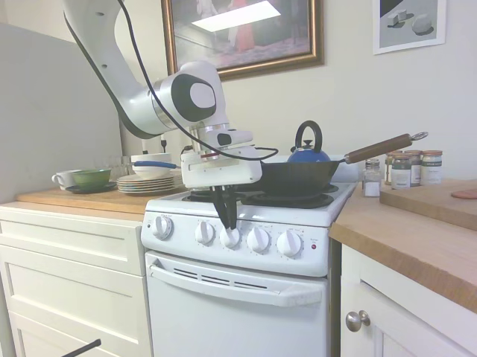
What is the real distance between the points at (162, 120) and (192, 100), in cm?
6.7
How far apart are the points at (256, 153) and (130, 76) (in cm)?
27.9
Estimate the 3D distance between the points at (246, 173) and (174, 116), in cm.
17.3
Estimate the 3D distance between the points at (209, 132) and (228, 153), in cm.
5.8
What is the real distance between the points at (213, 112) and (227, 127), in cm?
5.6
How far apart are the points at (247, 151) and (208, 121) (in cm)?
9.9
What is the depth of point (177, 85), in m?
0.494
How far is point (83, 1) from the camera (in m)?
0.409
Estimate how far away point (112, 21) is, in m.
0.474
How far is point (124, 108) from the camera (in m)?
0.547
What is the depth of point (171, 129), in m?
0.548
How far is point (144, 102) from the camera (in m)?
0.525
